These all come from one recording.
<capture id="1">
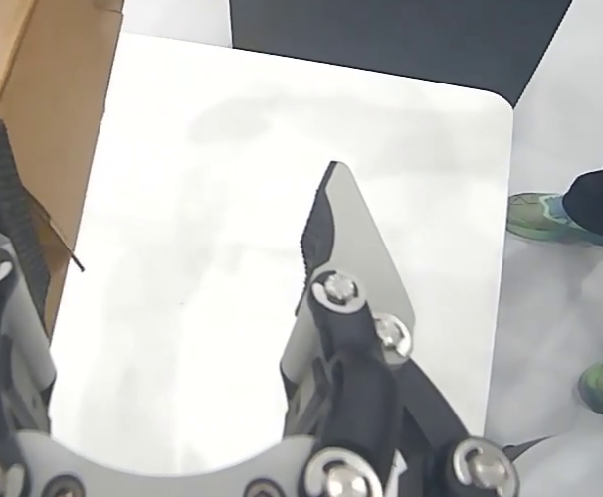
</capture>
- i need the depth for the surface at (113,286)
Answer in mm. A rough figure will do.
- ~446 mm
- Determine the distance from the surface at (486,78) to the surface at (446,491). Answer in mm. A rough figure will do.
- ~1303 mm
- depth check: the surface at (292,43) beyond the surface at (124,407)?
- yes
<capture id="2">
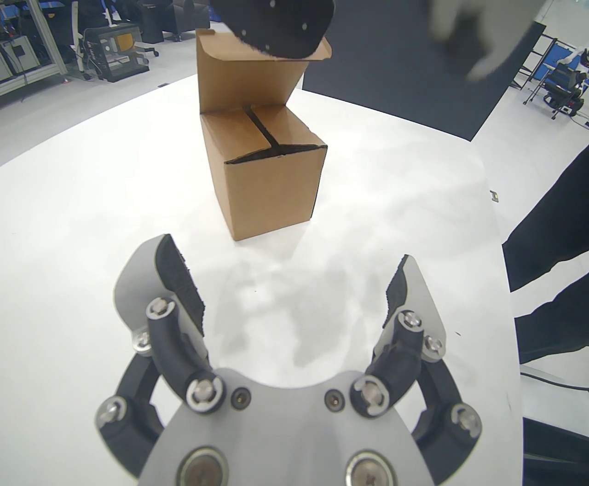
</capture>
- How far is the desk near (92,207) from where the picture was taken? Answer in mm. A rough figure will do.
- ~220 mm
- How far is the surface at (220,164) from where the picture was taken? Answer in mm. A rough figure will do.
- ~160 mm
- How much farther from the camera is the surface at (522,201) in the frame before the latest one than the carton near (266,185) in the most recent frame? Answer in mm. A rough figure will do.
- 1164 mm
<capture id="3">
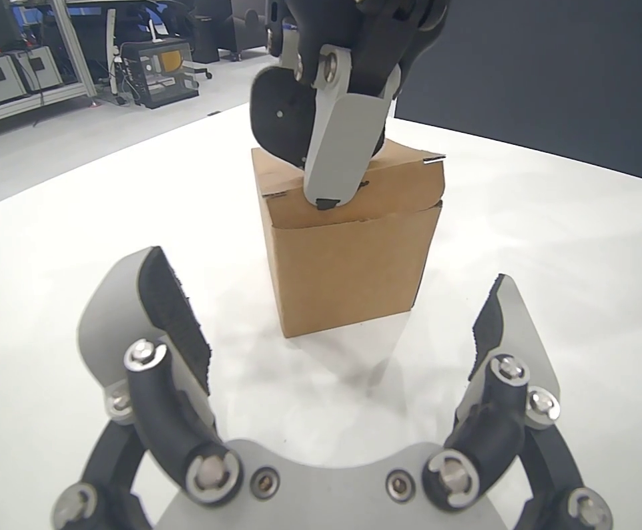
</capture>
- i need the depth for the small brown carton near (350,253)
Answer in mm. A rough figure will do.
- ~160 mm
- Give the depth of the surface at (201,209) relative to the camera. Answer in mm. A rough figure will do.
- ~291 mm
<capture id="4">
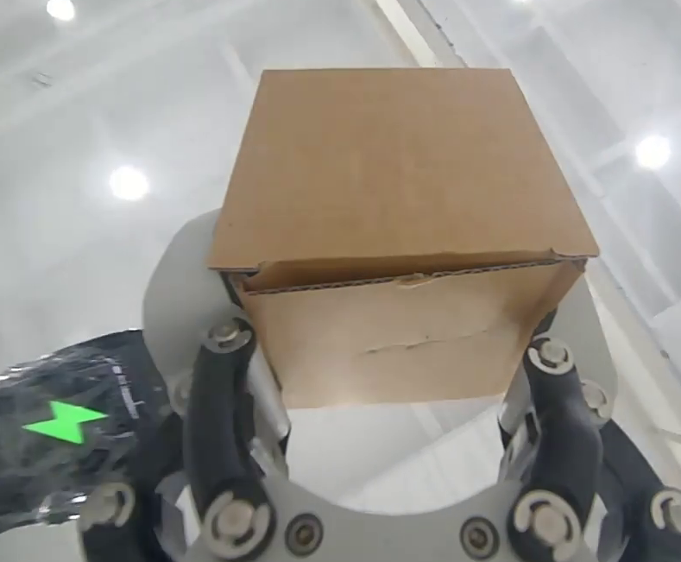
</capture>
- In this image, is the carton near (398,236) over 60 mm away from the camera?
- yes
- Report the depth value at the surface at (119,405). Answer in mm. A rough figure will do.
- ~413 mm
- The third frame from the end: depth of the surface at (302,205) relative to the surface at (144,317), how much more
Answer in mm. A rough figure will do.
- ~131 mm
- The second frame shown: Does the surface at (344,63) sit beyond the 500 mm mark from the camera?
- yes
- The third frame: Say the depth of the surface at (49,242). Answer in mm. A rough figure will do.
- ~258 mm
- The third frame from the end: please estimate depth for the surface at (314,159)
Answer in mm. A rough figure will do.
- ~172 mm
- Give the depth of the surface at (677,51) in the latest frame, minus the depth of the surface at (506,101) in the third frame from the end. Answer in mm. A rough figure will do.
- 1332 mm
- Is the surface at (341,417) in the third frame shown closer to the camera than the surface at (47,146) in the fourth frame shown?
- yes
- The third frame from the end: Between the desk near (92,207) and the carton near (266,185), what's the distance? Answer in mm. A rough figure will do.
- ~194 mm
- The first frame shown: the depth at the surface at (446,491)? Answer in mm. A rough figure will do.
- ~82 mm
